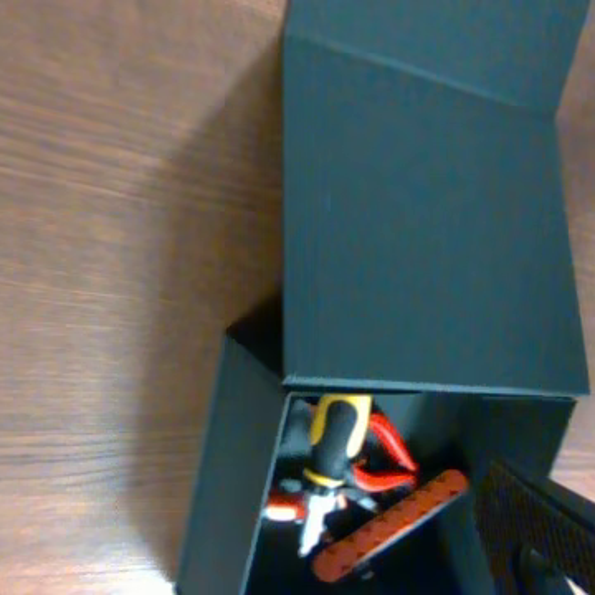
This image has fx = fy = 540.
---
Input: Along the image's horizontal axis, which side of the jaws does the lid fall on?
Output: Right.
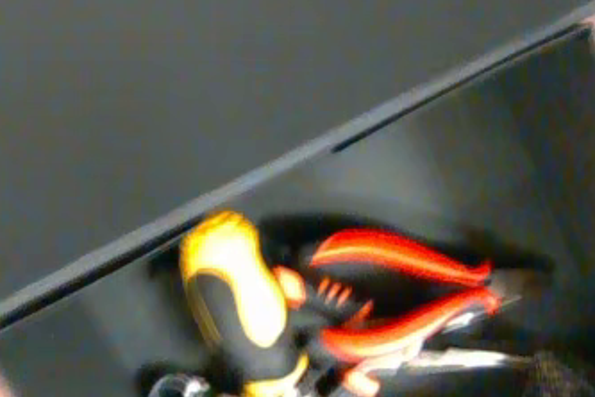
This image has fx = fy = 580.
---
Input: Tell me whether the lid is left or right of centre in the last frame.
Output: Left.
